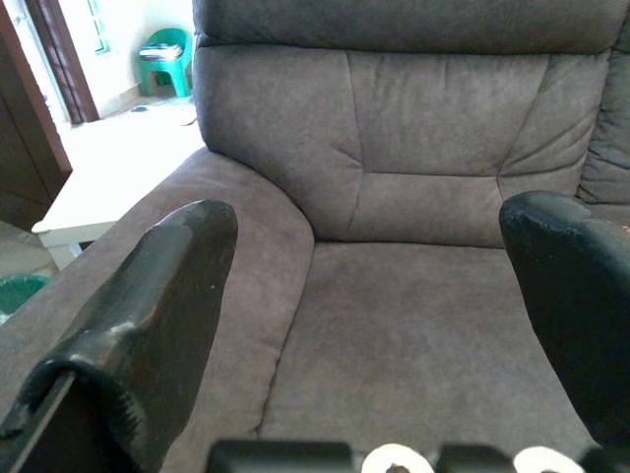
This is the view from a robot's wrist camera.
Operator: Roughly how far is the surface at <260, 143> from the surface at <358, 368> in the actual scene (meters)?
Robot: 0.396
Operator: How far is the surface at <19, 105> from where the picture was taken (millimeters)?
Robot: 1078
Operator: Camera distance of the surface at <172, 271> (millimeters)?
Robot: 65
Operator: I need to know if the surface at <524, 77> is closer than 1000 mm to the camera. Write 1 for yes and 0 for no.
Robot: 1
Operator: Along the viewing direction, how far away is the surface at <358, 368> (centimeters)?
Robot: 47.1
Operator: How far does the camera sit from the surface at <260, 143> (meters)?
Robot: 0.670
